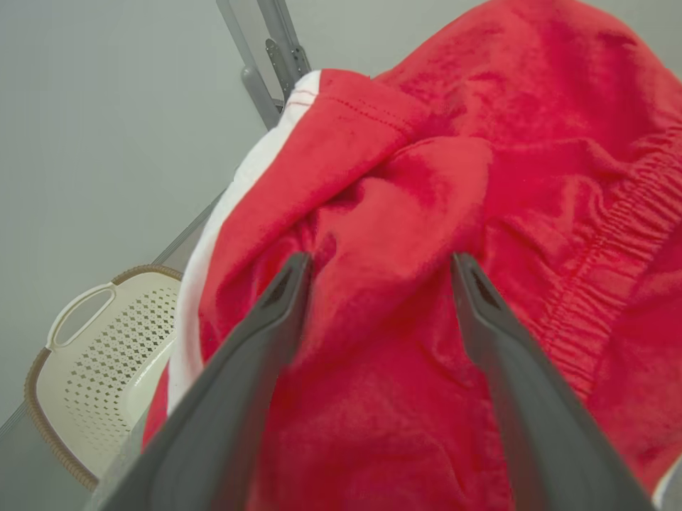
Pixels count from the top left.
Q: Which is further into the scene, the cream perforated basket at (106, 341) or the garment at (555, 178)?
A: The cream perforated basket
Q: Which is further into the scene, the surface at (361, 119) or the surface at (344, 63)?
A: The surface at (344, 63)
Q: Which is further into the scene, the surface at (63, 82) or the surface at (245, 226)?
A: The surface at (63, 82)
Q: Which is further into the scene, the surface at (499, 190) or the surface at (580, 343)?
A: The surface at (499, 190)
Q: Checking: how far is the surface at (490, 240) from my camera right now in cm?
A: 11.6 cm
